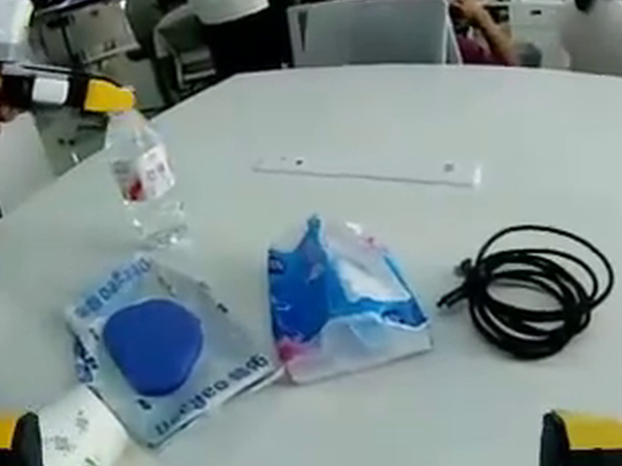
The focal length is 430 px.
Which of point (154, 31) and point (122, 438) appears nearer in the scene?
point (122, 438)

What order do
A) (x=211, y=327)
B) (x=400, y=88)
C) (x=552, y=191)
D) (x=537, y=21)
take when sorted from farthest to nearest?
1. (x=537, y=21)
2. (x=400, y=88)
3. (x=552, y=191)
4. (x=211, y=327)

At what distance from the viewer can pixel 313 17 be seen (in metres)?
1.232

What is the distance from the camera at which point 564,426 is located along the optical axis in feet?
0.272

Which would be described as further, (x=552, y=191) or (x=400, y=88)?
(x=400, y=88)

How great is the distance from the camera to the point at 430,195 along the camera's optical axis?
48.0cm

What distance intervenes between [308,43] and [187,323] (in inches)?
45.39

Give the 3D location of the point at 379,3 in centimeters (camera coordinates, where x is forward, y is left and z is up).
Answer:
(108.6, -20.7, 65.3)

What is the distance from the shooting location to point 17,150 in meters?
1.818

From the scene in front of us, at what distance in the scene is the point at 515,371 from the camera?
0.872 feet

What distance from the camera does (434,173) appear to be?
51.8cm

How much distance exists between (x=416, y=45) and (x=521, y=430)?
105.3cm

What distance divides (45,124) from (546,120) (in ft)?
16.696

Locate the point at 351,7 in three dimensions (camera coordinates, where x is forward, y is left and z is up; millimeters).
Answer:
(1142, -130, 668)

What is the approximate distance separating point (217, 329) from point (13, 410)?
20.5 cm

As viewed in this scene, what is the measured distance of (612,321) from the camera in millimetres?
278

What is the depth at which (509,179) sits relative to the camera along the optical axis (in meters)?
0.483

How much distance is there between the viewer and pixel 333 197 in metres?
0.509

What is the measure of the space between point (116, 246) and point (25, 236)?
21.9 cm

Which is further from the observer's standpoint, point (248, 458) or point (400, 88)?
point (400, 88)

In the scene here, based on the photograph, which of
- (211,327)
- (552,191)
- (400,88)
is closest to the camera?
(211,327)

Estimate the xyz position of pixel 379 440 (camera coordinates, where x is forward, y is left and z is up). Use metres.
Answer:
(0.243, -0.045, -0.130)

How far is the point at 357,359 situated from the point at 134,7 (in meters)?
3.739
